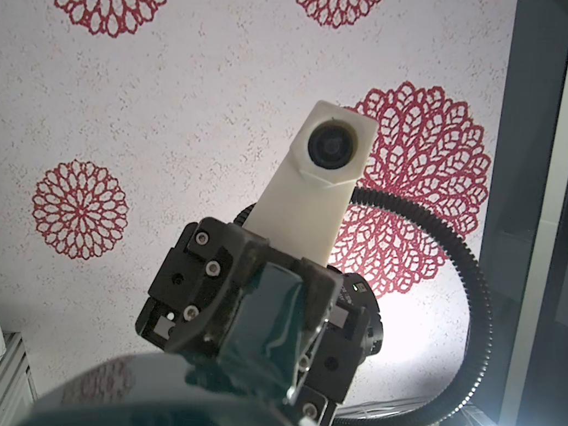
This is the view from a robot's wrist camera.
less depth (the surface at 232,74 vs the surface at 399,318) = the surface at 232,74
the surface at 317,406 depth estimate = 0.179 m
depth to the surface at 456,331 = 0.932 m
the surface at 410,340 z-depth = 0.892 m
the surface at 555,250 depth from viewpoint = 1.919 m
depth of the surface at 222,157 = 0.662 m
